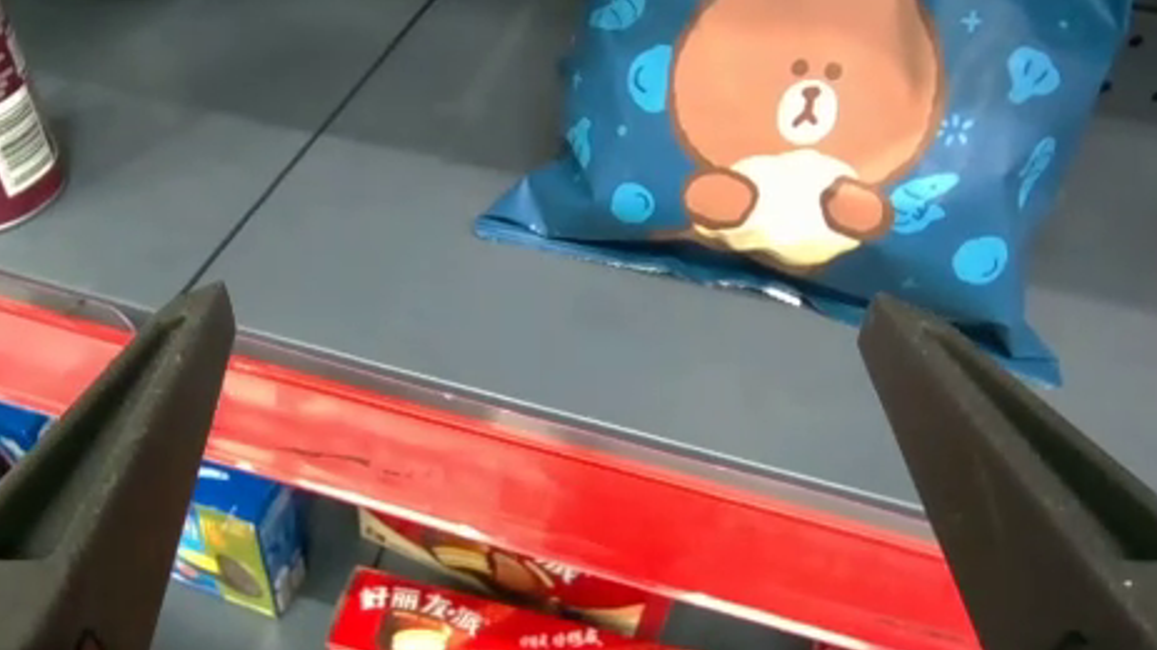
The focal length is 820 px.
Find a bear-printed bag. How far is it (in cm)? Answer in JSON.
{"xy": [840, 56], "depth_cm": 25.3}
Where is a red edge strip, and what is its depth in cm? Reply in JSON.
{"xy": [658, 528], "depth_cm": 26.6}
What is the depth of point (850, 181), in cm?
26.6
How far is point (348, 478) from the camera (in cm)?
28.5
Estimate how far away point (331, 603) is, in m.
0.666
